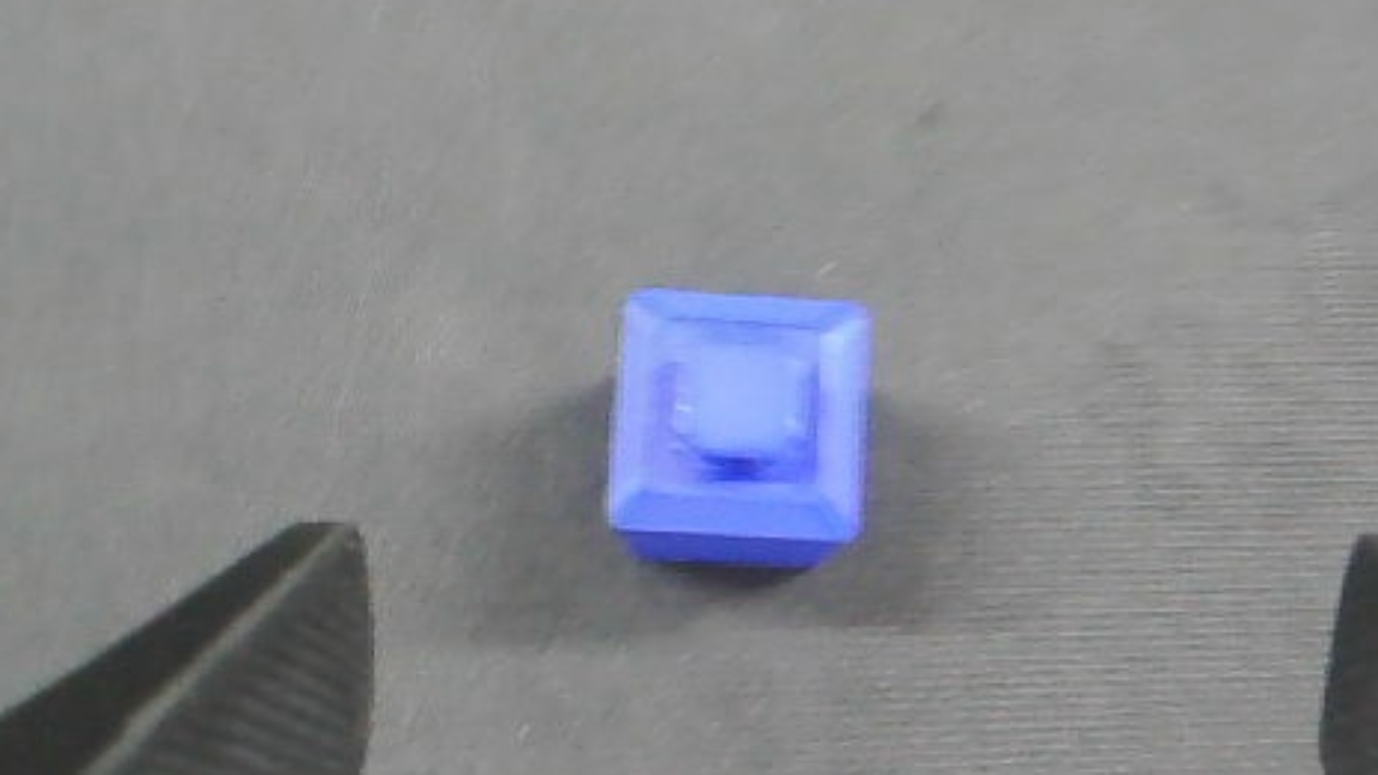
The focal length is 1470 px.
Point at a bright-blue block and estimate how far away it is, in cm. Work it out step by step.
Position in the image: (738, 435)
Endpoints: (612, 422), (864, 436)
Span in pixels = √((864 − 612)² + (436 − 422)²) = 252 px
Actual span ≈ 4.9 cm
Distance from the camera = focal length × actual span / span in pixels = 1470 × 4.9 / 252 = 28.6 cm
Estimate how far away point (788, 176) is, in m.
0.376
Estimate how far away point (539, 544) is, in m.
0.346
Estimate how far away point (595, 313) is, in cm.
36.2
